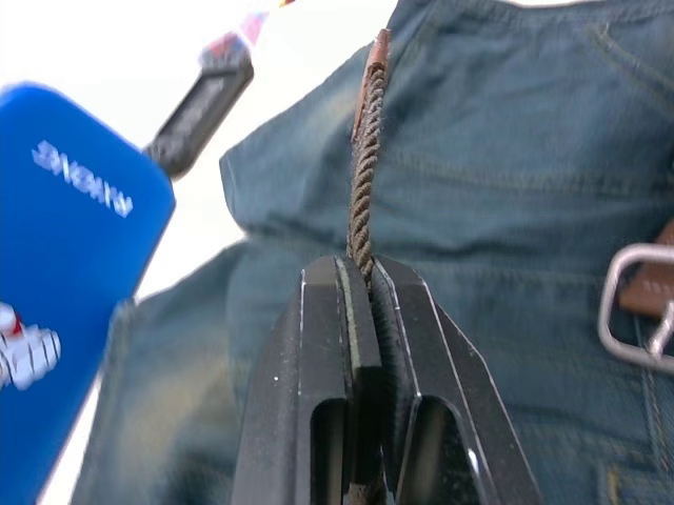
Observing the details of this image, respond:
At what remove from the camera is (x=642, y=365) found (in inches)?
5.64

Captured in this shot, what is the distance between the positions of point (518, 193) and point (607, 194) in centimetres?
4.3

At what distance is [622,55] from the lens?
24.7 centimetres

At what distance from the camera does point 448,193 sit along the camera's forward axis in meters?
0.26

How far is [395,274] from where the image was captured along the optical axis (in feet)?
0.26

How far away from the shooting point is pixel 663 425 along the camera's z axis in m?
0.13

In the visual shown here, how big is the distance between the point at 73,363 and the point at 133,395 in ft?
0.21

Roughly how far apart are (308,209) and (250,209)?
0.214ft

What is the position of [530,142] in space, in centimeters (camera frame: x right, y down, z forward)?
(11.7, -6.4, 24.6)

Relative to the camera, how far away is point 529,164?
236mm

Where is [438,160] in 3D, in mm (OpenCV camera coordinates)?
(69, -59, 276)

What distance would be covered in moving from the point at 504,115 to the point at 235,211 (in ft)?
0.75

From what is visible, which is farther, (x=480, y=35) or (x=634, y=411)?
(x=480, y=35)

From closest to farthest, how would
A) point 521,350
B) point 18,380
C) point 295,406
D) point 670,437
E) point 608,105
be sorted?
point 295,406, point 670,437, point 521,350, point 608,105, point 18,380

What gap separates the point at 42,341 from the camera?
13.43 inches

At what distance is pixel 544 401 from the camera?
157 mm

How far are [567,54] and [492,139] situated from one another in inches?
3.30

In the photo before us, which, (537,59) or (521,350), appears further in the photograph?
(537,59)

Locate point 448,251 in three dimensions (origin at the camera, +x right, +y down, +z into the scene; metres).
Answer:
(0.063, 0.001, 0.230)

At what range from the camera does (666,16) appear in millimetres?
243

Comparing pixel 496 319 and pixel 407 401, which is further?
pixel 496 319

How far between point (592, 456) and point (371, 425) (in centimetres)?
11.9

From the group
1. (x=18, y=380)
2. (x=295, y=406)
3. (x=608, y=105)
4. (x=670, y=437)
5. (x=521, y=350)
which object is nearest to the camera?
(x=295, y=406)
